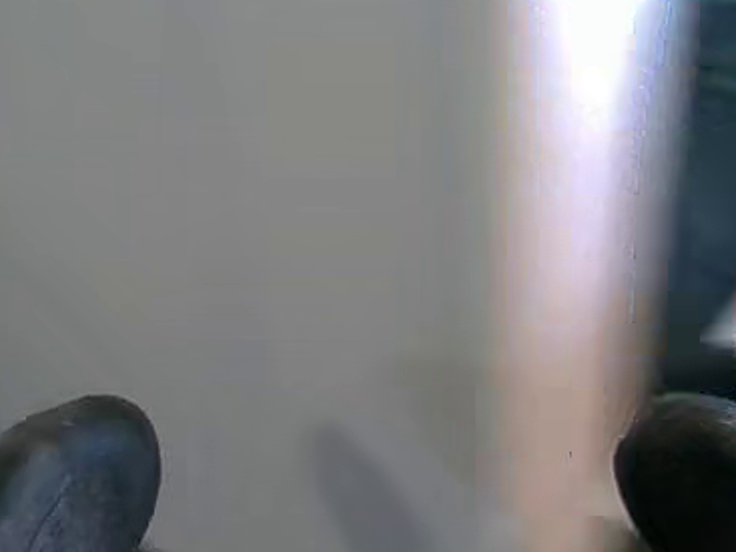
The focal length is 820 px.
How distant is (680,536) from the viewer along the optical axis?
0.297 ft

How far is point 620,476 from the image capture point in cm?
10.3

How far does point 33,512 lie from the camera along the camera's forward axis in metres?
0.067

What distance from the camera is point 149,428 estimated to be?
0.100 m

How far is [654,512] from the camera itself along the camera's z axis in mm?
95

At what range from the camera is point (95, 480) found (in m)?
0.079

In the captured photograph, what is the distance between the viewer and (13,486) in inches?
2.68

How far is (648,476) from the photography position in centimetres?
9.6

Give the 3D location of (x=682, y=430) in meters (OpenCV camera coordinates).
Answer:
(0.034, 0.017, 0.090)

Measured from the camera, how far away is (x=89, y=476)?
77mm
